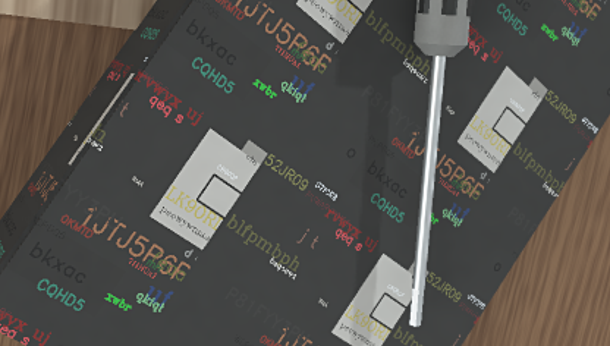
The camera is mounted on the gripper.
Are the camera and the screwdriver at (442, 27) separated by more than 11 cm? Return a boolean.

true

Please tell me the depth of the book at (315, 120) as seen from the camera. [centimeters]

I'd say 21 cm.

Can you tell me which is farther away, the spot at pixel (71, 13) or the spot at pixel (399, 307)?

I'd go with the spot at pixel (399, 307).

Find the depth of the spot at pixel (285, 337). [centimeters]

22 cm from the camera.

